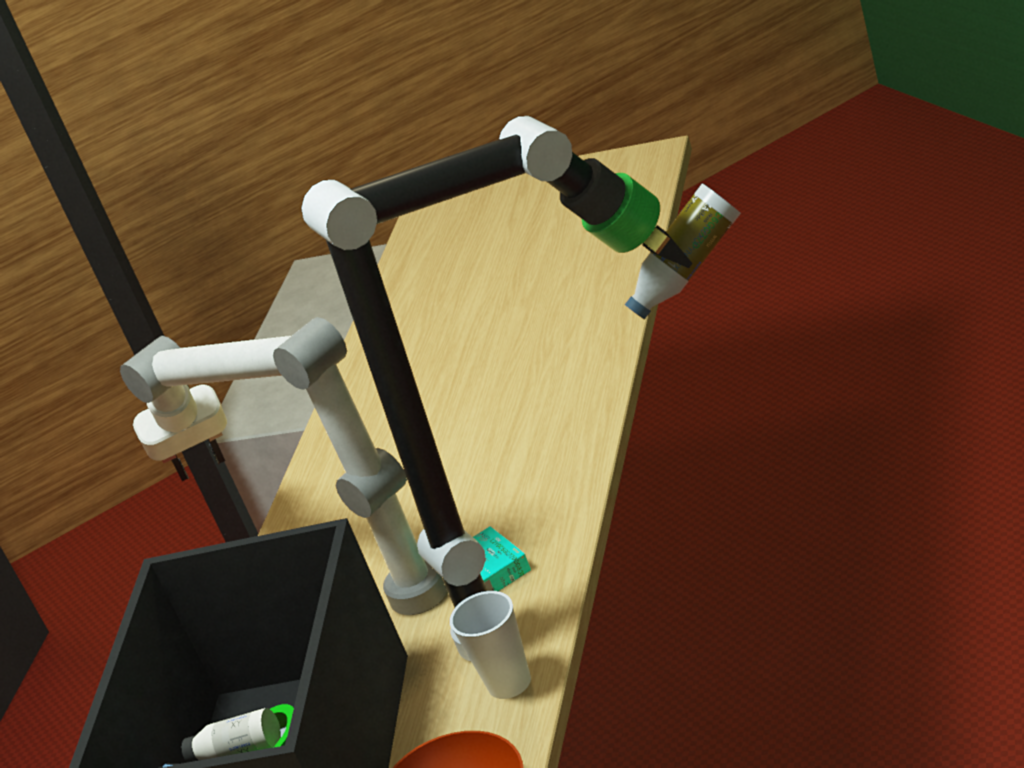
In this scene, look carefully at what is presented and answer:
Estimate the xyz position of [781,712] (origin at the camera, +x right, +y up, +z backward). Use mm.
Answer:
(471, -575, -3369)

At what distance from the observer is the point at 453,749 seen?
214.1 centimetres

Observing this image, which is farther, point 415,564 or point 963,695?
point 963,695

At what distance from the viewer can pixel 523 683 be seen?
223.6cm

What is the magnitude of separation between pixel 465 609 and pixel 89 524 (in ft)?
8.30

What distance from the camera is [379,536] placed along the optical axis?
2373 mm

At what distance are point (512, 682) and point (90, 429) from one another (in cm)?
250.1

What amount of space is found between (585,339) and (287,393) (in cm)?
107.6

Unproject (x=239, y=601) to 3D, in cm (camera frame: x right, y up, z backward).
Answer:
(-32.7, -26.1, -231.4)

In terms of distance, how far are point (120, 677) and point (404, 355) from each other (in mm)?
482

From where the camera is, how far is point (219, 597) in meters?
2.31

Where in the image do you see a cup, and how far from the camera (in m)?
[492, 642], 2.181 m

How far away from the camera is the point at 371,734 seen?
2.17 m

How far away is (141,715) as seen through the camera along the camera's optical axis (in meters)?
2.18

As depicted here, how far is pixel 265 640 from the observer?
2346mm

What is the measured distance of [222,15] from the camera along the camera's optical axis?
14.088 feet

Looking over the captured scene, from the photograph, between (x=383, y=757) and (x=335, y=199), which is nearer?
(x=335, y=199)
